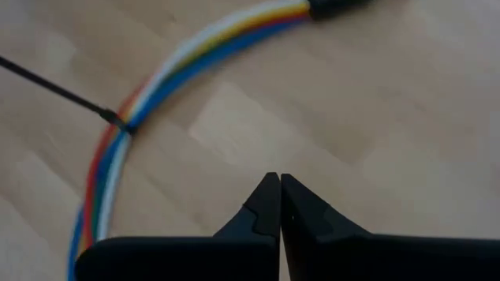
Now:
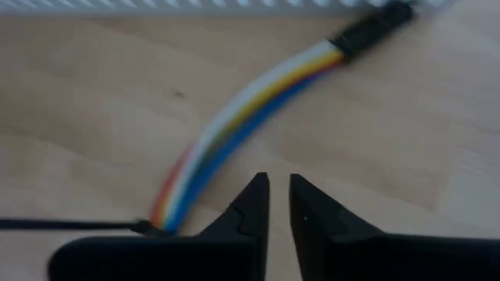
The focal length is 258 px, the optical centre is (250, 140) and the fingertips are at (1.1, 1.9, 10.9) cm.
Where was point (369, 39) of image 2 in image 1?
[341, 0]
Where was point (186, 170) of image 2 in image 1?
[156, 79]
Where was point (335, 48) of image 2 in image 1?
[305, 0]
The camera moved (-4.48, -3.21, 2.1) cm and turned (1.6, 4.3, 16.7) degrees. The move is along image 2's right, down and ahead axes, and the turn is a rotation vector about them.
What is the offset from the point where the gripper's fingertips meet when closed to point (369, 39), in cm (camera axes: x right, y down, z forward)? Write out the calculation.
Same point in image 1: (341, 0)
Lens distortion: small
Without the rotation = (341, 0) rotated by (-1.6, -4.3, -16.7) degrees = (278, -5)
Disparity in x = 278 - 369 = -91 px
Pixels from centre = 278 - 250 = 28 px
Depth = (focal length × move right - pixels from centre × move ahead) / disparity = (258 × (-4.48) - 28 × 2.1) / (-91) = (-1155.84 - 58.8) / (-91) = -1214.64 / (-91) = 13.3 cm
Right of the camera = (x - centre x) × depth / focal length = (369 - 250) × 13.3 / 258 = 6.1 cm
Down from the camera = (y - centre y) × depth / focal length = (39 - 140) × 13.3 / 258 = -5.2 cm
From the fingertips = (right, down, depth) - fingertips = (6.1, -5.2, 13.3) - (1.1, 1.9, 10.9) = (5.0, -7.1, 2.4) cm
Would closing now pinch that exact spot? no
